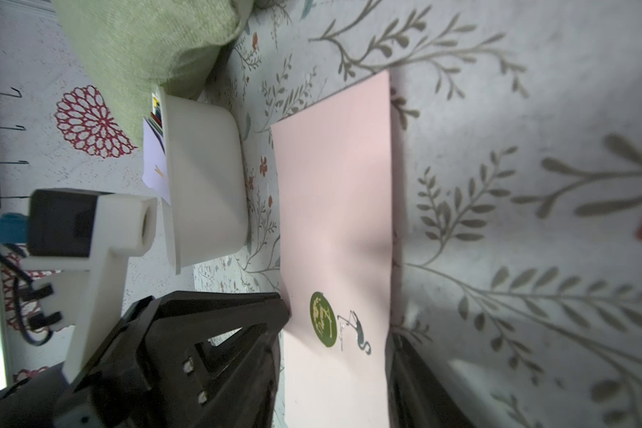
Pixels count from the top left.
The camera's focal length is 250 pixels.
how far is the pink envelope at pixel (332, 141) away from the gripper tips
Measure in inches. -> 3.5 in.
